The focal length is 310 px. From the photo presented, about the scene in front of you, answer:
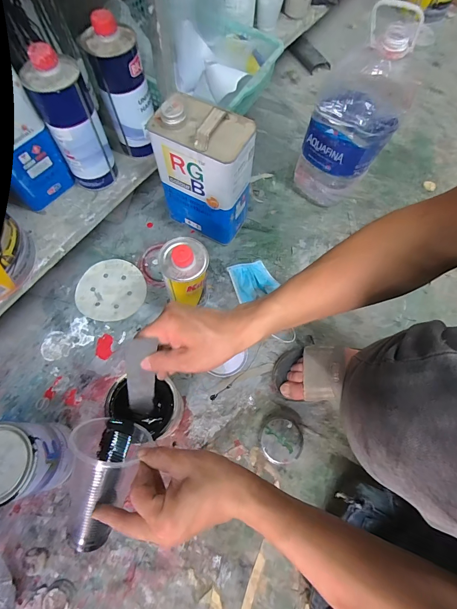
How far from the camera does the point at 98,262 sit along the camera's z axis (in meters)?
0.702

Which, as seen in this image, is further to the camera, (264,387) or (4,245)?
(264,387)

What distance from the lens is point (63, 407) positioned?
0.579 meters

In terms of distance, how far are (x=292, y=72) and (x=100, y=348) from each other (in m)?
0.948

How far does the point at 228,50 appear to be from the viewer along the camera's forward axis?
671mm

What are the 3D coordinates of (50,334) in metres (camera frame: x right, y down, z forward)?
(-0.361, 0.061, 0.629)

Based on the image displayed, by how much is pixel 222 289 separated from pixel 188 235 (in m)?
0.156

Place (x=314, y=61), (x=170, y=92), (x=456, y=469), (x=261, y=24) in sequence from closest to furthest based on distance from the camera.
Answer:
(x=456, y=469) < (x=170, y=92) < (x=261, y=24) < (x=314, y=61)

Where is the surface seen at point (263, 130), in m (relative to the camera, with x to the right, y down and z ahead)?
(0.095, -0.471, 0.850)

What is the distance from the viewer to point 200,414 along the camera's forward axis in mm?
587

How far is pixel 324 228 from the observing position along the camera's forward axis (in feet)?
2.463

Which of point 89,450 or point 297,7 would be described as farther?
point 297,7

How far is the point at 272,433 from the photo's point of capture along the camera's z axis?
1.826 feet

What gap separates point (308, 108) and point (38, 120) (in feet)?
2.315

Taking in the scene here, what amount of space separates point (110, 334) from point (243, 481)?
435 mm

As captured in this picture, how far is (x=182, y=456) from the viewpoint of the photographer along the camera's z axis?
0.317 meters

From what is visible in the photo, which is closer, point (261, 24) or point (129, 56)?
point (129, 56)

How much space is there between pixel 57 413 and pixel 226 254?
0.466 metres

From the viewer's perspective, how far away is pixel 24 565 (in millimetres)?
493

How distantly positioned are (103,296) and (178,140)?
0.346 m

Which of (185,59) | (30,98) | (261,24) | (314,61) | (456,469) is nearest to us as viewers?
(456,469)

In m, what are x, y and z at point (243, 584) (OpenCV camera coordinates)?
(0.024, 0.451, 0.495)

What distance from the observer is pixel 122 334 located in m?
0.637
